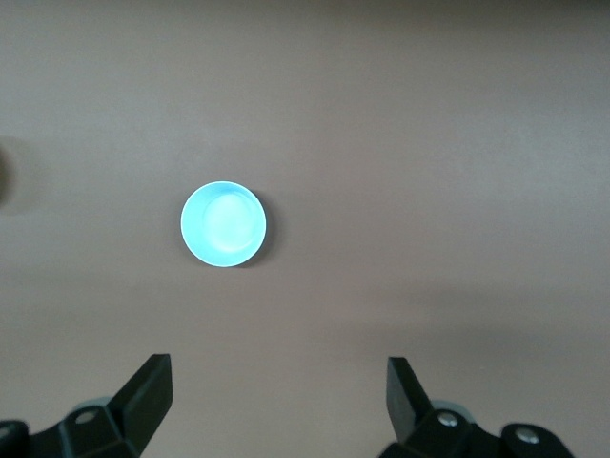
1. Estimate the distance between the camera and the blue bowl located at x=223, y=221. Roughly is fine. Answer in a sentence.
The depth is 56 cm.
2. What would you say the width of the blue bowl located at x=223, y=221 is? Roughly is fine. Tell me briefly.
Looks like 12 cm.
